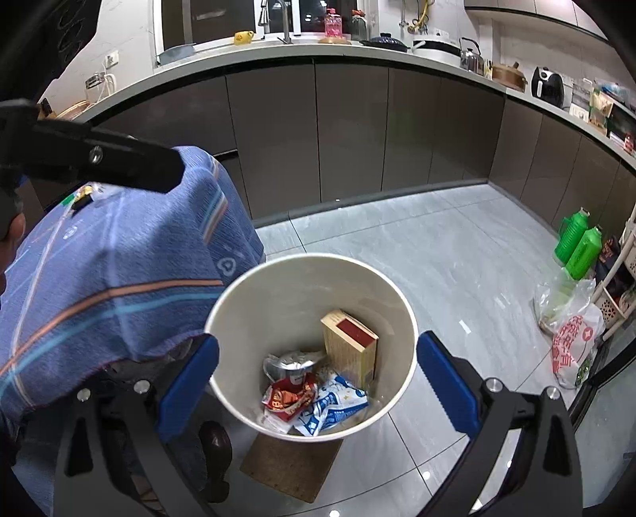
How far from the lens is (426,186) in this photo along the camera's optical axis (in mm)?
1292

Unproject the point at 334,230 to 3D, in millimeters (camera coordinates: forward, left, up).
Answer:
(1076, -69, 149)

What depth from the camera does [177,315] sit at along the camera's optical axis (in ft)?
0.660

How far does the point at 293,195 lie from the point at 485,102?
132.6 centimetres

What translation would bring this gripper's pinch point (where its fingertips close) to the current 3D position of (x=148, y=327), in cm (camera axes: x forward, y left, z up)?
(2.6, 13.6, -1.3)

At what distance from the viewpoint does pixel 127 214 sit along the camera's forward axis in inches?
7.48

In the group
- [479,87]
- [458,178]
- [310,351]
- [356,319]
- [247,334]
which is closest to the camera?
[247,334]

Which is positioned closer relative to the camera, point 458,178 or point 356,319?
point 356,319

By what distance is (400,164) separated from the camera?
3.739 feet

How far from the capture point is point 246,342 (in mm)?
283

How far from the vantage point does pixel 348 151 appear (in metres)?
1.002

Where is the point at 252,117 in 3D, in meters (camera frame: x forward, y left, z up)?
(0.768, 0.247, 0.548)

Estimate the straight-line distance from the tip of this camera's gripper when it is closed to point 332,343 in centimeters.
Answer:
19.7

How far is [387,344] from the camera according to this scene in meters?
0.261

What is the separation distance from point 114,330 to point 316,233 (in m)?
0.969

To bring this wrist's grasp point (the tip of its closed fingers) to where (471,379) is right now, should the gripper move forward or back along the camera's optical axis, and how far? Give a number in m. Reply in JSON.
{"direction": "back", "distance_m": 0.062}

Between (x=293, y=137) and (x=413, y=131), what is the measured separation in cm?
60.6

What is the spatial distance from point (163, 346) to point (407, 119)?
1.232 meters

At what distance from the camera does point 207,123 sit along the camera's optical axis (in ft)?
2.357

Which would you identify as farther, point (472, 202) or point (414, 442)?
point (472, 202)

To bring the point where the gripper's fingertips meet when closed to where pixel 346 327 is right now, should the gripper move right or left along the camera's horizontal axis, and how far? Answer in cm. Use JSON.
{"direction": "right", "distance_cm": 3.4}

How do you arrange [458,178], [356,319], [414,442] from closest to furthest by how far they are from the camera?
[356,319], [414,442], [458,178]

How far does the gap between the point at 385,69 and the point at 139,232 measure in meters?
1.091

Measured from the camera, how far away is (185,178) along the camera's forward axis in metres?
0.237

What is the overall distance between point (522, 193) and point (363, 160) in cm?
118.1

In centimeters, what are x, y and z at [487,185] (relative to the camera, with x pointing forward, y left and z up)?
(143.1, -124.8, 58.2)

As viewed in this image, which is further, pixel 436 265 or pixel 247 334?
pixel 436 265
